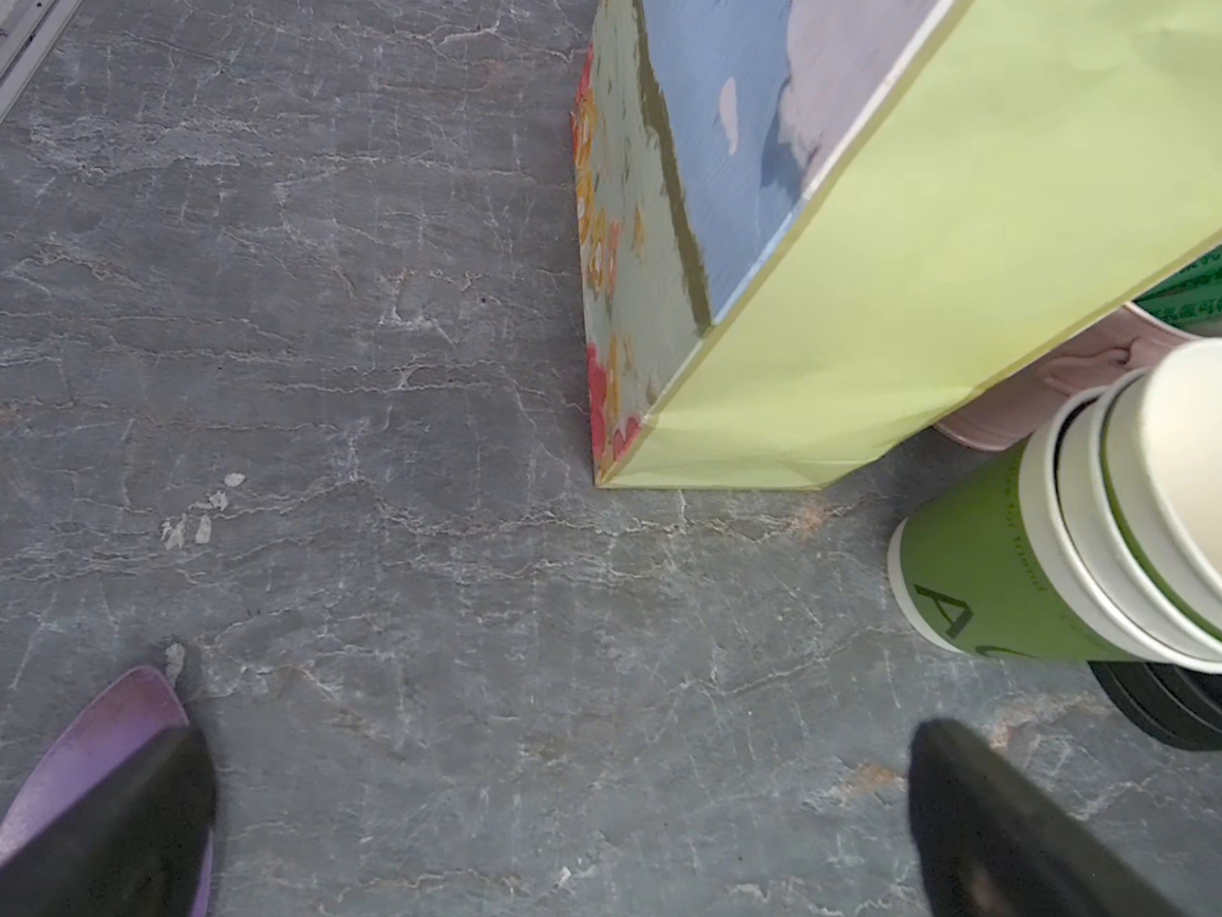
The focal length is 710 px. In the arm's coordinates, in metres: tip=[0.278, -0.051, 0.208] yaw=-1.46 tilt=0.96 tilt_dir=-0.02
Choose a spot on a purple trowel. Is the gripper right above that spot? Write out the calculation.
Purple trowel: pixel (134, 710)
Where the gripper would land: (440, 770)
Gap right in the image: about -0.107 m
Gap up in the image: about 0.018 m
Image right, in the arm's axes = (cos(yaw), sin(yaw)) = (cos(-1.46), sin(-1.46)) = (0.111, -0.994)
Image up, in the arm's axes = (-sin(yaw), cos(yaw)) = (0.994, 0.111)
Move = gap right * image right + gap up * image up = -0.107 * (0.111, -0.994) + 0.018 * (0.994, 0.111) = (0.006, 0.108) m
Goal = tip + move = (0.278, -0.051) + (0.006, 0.108) = (0.284, 0.057) m
Length of the move = sqrt(0.006^2 + 0.108^2) = 0.108 m
Lined up (within 0.02 m)? 0.108 >= 0.02, so no
